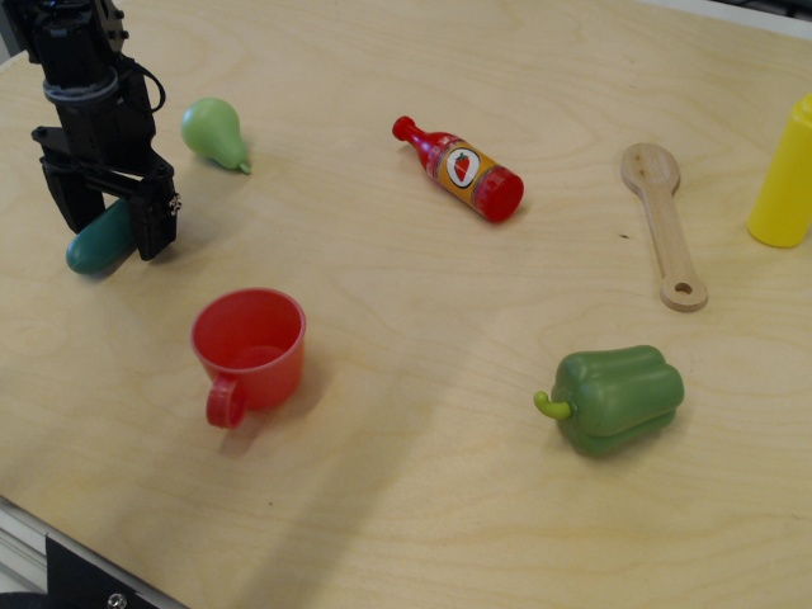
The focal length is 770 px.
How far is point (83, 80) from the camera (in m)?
0.42
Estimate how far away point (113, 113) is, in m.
0.44
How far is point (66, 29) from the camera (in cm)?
39.7
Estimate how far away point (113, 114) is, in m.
0.44
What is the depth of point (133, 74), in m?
0.44
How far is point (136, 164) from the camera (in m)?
0.45
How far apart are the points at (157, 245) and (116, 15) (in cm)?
13.8
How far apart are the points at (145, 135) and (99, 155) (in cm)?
3.6
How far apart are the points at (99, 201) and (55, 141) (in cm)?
5.7
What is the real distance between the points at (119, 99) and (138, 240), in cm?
8.5
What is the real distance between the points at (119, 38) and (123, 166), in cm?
7.1
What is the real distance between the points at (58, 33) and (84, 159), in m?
0.08
